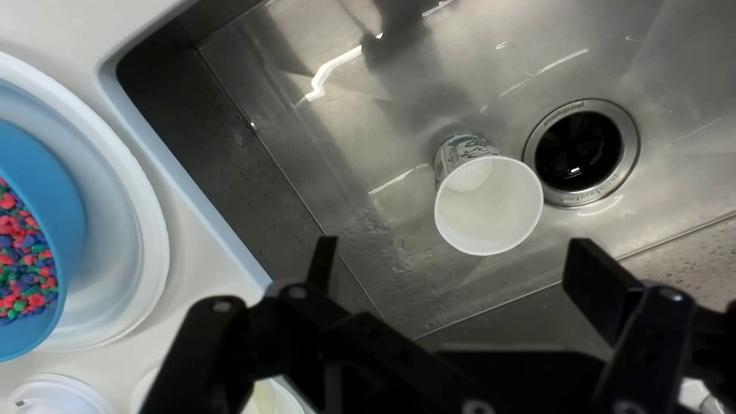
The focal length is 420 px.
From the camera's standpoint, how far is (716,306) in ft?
1.629

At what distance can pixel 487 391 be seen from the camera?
74 millimetres

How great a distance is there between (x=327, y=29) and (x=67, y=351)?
348mm

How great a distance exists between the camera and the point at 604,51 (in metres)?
0.385

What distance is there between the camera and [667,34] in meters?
0.377

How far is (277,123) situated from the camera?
42.4 centimetres

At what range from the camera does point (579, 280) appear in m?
0.151

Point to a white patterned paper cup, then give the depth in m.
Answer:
[489,207], 0.398 m

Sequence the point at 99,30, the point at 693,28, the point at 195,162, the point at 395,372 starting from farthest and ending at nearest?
the point at 693,28 → the point at 195,162 → the point at 99,30 → the point at 395,372

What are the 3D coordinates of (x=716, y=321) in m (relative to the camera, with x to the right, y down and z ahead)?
(0.092, 0.030, 0.112)

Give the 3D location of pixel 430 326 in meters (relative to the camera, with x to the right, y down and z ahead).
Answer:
(0.074, 0.147, 0.527)

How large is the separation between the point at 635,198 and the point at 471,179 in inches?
7.02

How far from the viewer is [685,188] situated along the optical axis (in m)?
0.442

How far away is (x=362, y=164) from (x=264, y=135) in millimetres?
104

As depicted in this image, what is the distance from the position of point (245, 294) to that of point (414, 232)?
214mm

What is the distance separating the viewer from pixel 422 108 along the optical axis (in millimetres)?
413

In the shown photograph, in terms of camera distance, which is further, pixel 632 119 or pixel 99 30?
pixel 632 119

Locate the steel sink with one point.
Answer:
(356, 173)

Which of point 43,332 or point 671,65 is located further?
point 671,65
